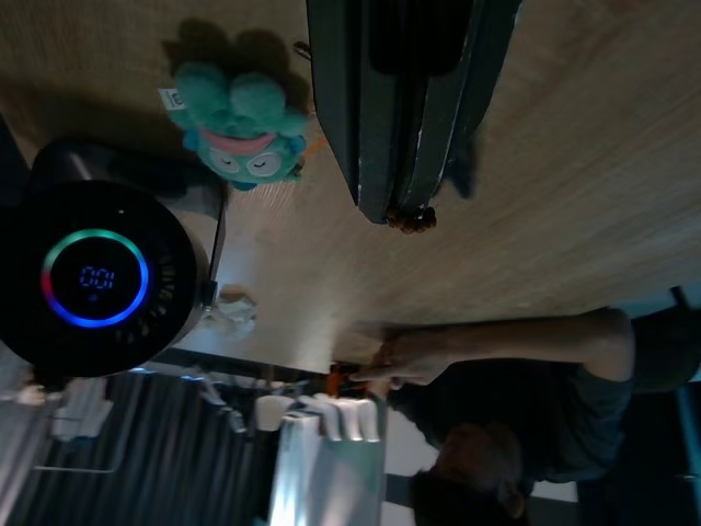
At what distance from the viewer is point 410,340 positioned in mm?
733

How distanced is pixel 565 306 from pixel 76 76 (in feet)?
1.91

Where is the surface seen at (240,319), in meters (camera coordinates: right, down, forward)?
(-0.187, 0.084, 0.754)

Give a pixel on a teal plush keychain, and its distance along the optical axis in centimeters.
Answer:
(244, 132), 25.1 centimeters

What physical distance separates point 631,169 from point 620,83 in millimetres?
89

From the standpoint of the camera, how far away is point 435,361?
701 millimetres

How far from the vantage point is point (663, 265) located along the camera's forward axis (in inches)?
17.43

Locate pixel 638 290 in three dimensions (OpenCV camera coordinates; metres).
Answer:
(0.346, 0.024, 0.510)

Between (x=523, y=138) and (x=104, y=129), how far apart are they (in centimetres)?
28.7

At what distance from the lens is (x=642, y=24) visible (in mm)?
206

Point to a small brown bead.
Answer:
[412,219]

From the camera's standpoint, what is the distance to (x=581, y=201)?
1.140ft

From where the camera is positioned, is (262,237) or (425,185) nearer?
(425,185)

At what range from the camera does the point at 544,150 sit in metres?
0.30

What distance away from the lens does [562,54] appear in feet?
0.74

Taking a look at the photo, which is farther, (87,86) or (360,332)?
(360,332)

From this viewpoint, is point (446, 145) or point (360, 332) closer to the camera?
point (446, 145)

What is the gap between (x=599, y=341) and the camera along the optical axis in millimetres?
583
